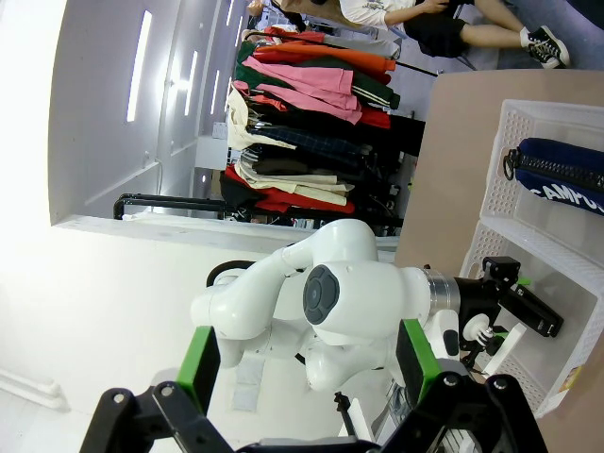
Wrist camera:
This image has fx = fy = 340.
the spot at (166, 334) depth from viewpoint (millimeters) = 1996
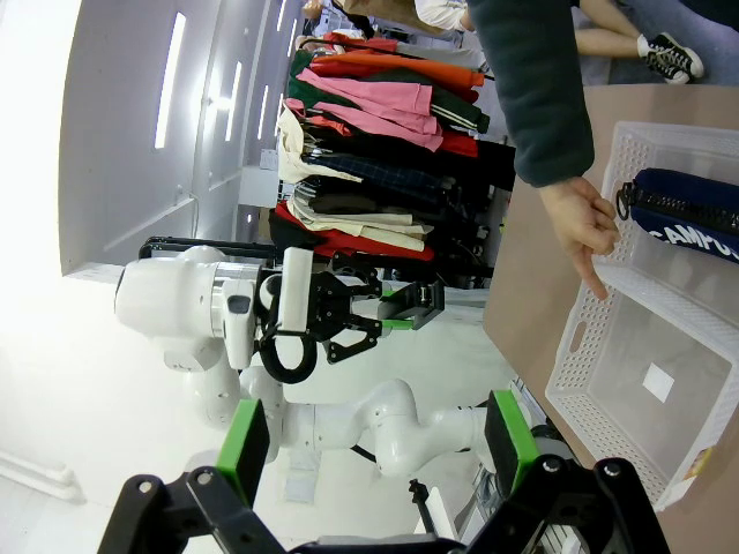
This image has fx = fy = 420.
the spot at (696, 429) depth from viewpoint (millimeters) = 369
